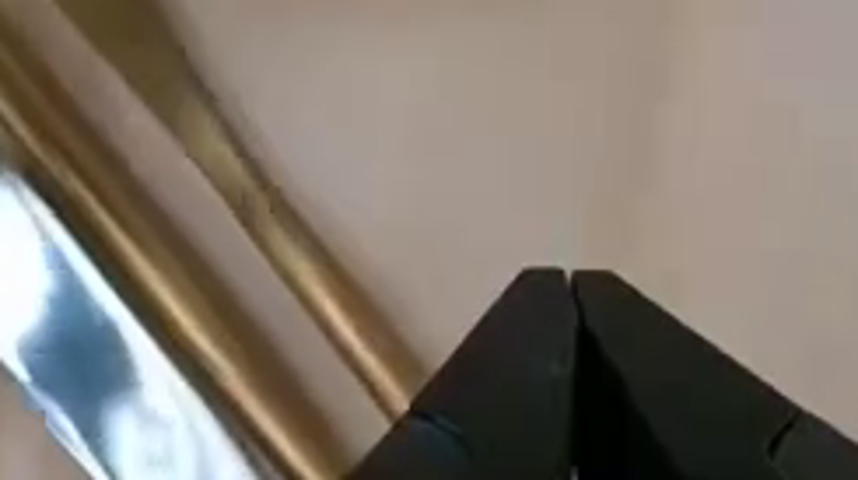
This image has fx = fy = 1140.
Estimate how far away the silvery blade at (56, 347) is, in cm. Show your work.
Real span ~ 1.9 cm
Opposite edges: (17, 381), (116, 298)
Apparent span = sqrt((116 - 17)**2 + (381 - 298)**2) = 129 px
Depth = focal length * real span / apparent span = 1140 * 1.9 / 129 = 16.8 cm
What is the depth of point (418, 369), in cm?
16.9
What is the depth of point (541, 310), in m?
0.093
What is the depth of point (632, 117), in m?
0.160
